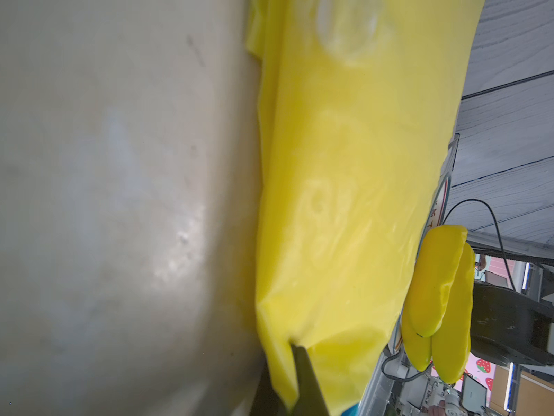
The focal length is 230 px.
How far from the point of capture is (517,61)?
0.339 m

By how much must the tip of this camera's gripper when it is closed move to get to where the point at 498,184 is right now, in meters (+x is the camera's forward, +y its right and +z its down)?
(0.403, 0.474, -0.102)

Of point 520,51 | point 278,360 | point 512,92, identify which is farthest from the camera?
point 512,92

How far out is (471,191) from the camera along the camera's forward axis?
0.541m

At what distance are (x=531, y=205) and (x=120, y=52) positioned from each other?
742mm

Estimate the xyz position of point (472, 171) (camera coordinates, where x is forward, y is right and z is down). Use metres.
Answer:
(0.500, 0.422, -0.074)

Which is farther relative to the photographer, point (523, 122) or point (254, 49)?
point (523, 122)

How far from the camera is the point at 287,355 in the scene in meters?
0.075

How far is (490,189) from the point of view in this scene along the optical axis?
51.2 cm

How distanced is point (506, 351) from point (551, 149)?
0.357 m

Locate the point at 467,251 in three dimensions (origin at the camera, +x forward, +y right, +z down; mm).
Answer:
(265, 221, 48)

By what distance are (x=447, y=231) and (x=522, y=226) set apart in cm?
47.4

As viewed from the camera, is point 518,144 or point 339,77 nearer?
point 339,77

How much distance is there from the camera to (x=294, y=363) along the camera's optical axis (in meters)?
0.076

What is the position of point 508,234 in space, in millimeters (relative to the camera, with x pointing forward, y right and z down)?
(588, 596, 64)

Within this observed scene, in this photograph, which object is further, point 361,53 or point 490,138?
point 490,138

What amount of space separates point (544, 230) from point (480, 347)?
0.456 m

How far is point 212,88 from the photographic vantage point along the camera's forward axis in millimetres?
44

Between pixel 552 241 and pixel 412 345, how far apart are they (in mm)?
575

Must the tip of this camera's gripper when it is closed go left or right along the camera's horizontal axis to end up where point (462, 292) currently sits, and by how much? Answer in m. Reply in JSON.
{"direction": "right", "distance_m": 0.200}

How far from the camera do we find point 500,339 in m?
0.267

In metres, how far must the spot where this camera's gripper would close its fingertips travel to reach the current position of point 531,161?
0.601

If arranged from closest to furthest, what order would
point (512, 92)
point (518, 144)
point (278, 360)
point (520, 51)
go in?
point (278, 360), point (520, 51), point (512, 92), point (518, 144)

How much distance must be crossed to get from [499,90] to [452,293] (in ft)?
1.095

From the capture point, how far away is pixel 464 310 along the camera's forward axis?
0.242m

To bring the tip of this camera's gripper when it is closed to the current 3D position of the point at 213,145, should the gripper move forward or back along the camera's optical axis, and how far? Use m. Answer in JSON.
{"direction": "back", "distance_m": 0.047}

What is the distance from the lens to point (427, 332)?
0.248m
